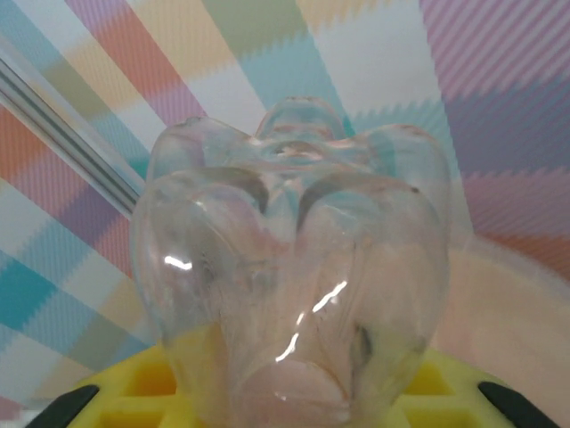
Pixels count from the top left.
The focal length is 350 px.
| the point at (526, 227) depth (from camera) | 348 mm. |
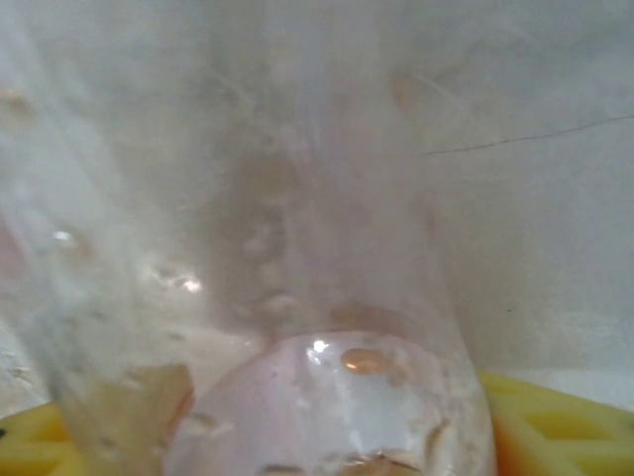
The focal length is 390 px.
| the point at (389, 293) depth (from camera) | 91 mm. |
